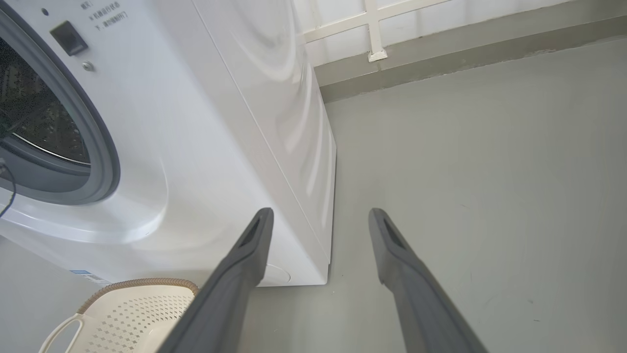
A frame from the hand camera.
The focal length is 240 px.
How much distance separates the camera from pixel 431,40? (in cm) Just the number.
91.2

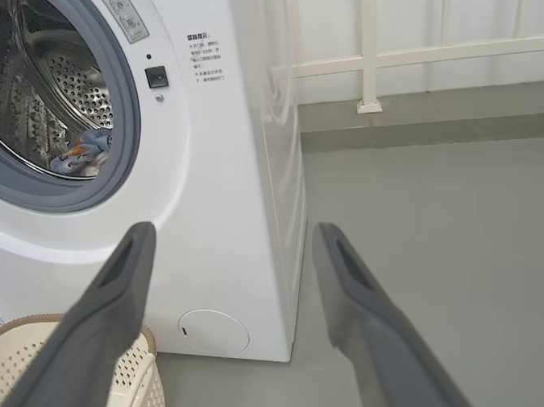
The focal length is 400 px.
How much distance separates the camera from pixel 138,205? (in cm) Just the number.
49.1

